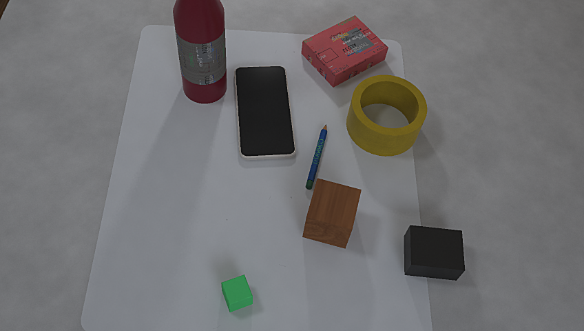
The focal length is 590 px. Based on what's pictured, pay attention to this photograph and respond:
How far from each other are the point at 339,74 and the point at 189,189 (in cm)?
26.1

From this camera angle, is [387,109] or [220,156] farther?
[387,109]

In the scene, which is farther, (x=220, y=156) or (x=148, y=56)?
(x=148, y=56)

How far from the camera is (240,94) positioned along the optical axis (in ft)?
2.603

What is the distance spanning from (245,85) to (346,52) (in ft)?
0.493

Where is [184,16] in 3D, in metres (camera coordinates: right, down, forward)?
(-0.123, -0.169, 0.667)

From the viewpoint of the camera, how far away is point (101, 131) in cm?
75.7

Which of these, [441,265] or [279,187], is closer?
[441,265]

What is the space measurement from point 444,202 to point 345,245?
14.7cm

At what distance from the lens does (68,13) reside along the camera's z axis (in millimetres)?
862

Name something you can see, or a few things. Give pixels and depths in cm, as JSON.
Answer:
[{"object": "block", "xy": [237, 293], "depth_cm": 62.7}, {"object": "pencil", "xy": [316, 158], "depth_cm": 74.7}]

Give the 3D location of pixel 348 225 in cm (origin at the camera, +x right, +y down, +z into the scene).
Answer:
(6.3, 6.6, 65.1)

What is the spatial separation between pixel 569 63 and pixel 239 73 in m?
0.497

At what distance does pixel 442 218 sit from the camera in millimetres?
725

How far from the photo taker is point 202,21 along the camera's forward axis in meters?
0.669

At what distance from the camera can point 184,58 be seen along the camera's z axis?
72.5 centimetres

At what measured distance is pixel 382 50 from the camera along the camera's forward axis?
82.9 cm

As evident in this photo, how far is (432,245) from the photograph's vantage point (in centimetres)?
66.9
